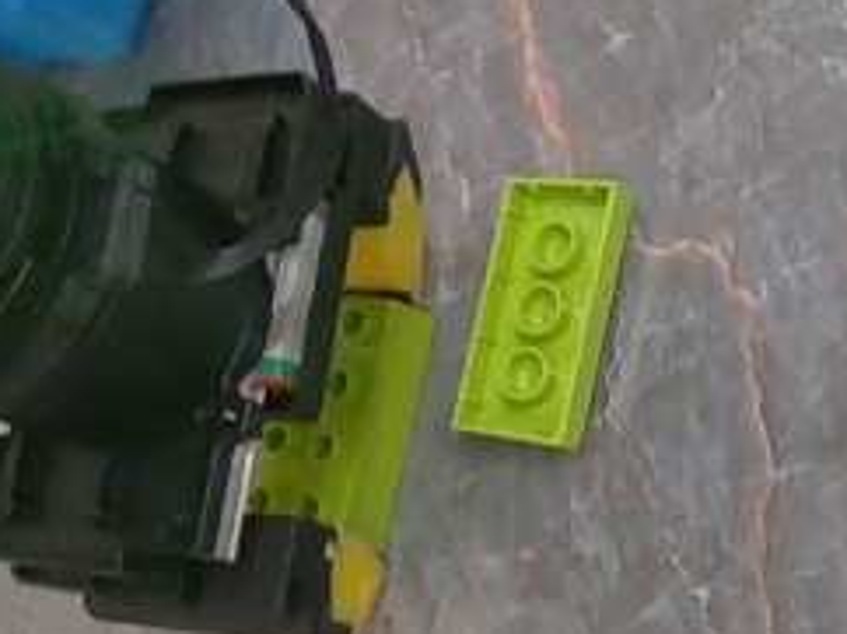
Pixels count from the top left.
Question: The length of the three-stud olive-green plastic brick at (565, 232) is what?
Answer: Roughly 65 millimeters.

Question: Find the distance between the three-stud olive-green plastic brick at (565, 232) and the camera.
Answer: Roughly 336 millimeters.

